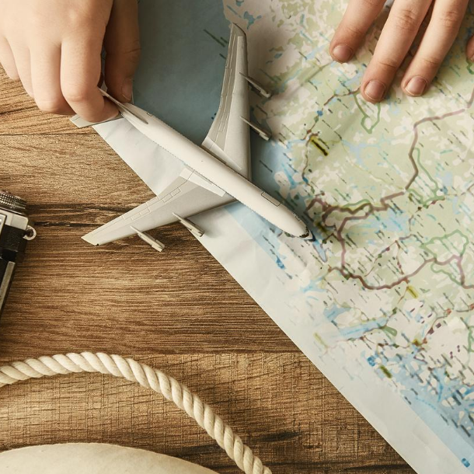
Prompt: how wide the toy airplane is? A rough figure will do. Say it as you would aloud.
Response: Four inches

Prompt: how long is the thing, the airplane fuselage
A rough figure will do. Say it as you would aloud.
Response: Four inches

